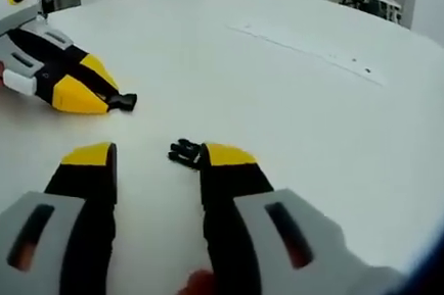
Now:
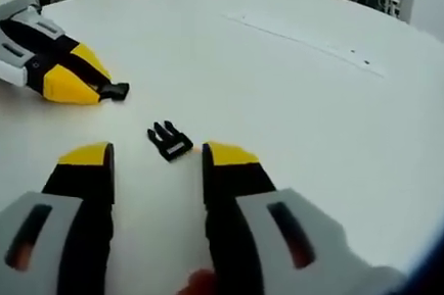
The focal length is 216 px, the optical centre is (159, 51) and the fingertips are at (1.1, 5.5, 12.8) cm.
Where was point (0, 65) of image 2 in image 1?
[9, 75]
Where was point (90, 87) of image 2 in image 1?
[99, 97]
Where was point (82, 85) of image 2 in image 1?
[91, 95]
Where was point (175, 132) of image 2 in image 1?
[193, 146]
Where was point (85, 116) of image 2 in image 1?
[93, 126]
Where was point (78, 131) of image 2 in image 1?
[86, 140]
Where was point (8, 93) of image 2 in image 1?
[15, 101]
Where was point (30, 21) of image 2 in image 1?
[38, 31]
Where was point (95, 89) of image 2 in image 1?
[103, 99]
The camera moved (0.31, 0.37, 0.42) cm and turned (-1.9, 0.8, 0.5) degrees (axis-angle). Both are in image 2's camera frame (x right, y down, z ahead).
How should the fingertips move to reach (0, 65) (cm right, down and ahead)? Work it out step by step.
Same point in image 1: (9, 75)
Lens distortion: too large to triangulate
Depth ≈ 15.0 cm
Right of the camera ≈ -13.9 cm
Down from the camera ≈ 1.3 cm
From the fingertips = (right, down, depth) − fingertips = (-13.9, 1.3, 15.0) − (1.1, 5.5, 12.8) = (-15.0, -4.2, 2.2) cm
Between the fingers? no
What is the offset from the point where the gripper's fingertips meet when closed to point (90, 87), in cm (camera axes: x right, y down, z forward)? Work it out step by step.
Same point in image 1: (99, 97)
Lens distortion: small
Corrected for the turn = (99, 97) rotated by (1.9, -0.8, -0.5) degrees = (97, 90)
Parallax in x = 97 − 90 = 7 px, too small to triangulate
Depth ≈ 18.3 cm
Right of the camera ≈ -6.2 cm
Down from the camera ≈ 3.2 cm
From the fingertips = (right, down, depth) − fingertips = (-6.2, 3.2, 18.3) − (1.1, 5.5, 12.8) = (-7.3, -2.3, 5.5) cm
Between the fingers? no
